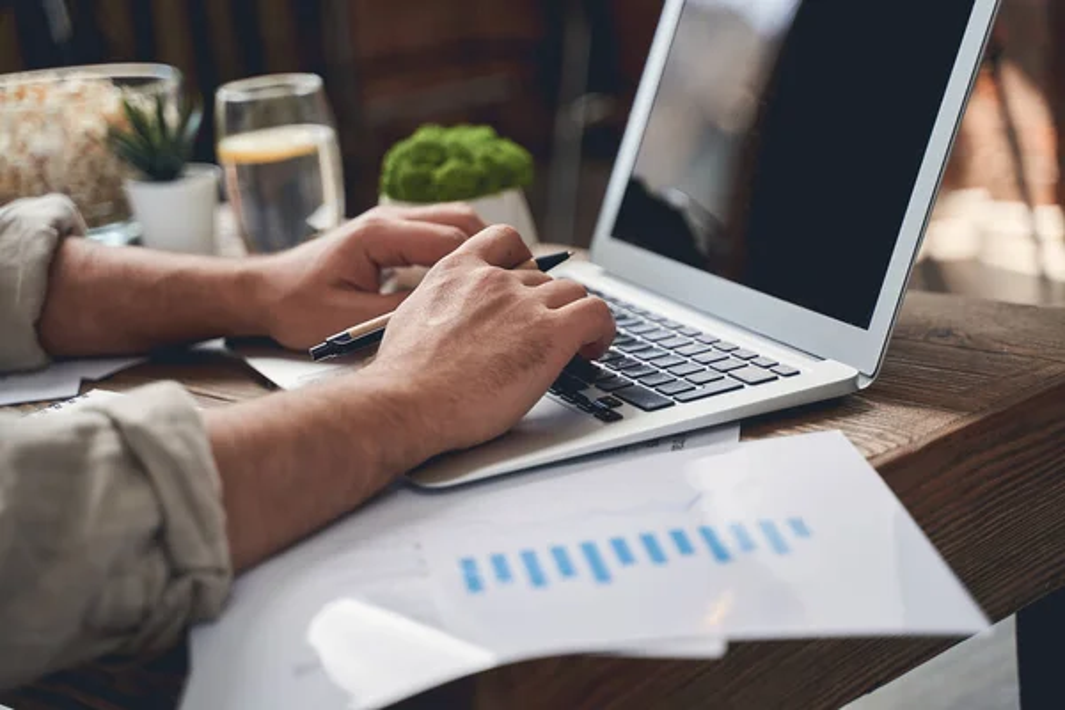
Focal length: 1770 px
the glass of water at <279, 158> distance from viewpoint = 1215 millimeters
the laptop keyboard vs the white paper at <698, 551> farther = the laptop keyboard
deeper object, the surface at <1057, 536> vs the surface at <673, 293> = the surface at <673, 293>
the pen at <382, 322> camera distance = 967 millimeters
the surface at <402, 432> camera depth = 840 millimeters
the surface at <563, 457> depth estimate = 861 millimeters
